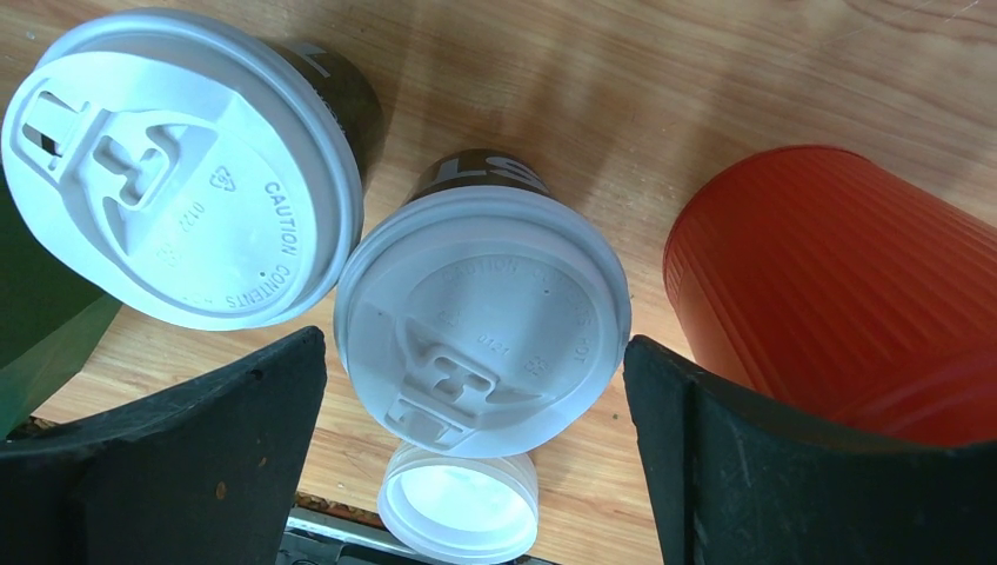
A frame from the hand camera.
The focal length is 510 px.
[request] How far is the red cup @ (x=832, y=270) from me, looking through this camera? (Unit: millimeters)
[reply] 142
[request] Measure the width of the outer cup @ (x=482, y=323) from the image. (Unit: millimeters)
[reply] 77
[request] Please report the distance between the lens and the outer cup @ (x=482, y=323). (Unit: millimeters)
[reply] 129
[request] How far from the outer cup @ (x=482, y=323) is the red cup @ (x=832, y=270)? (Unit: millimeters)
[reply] 101
